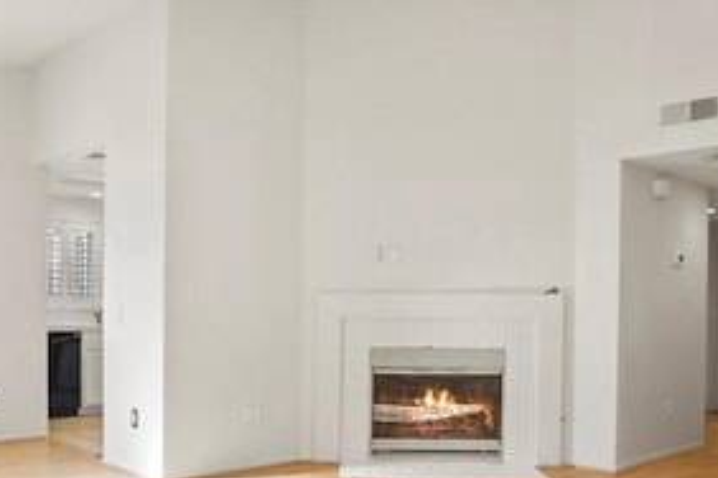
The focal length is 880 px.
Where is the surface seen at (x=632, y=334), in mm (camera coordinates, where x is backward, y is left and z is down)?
(-6378, -1908, 688)

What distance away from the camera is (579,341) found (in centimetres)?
631

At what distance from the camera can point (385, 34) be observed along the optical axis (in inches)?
259

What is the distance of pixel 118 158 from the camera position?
20.3 ft

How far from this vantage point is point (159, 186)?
5760mm

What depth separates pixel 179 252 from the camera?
576 cm

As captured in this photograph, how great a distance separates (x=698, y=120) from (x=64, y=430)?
563cm

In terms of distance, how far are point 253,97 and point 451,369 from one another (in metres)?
2.44

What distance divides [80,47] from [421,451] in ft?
13.2

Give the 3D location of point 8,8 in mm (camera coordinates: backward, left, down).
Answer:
(-5592, 2258, -1478)

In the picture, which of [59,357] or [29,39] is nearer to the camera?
[29,39]

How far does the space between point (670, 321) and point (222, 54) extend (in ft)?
12.8

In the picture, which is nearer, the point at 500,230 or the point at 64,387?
the point at 500,230

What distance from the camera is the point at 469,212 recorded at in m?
6.48

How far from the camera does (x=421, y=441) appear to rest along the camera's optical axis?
21.5 feet

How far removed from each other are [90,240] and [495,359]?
4644 millimetres

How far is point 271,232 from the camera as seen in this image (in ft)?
20.6

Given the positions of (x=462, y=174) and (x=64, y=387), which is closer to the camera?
(x=462, y=174)

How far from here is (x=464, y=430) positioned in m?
6.60

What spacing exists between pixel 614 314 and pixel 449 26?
7.68 ft

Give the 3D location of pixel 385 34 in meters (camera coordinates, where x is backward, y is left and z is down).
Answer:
(-6.59, -0.17, -1.47)
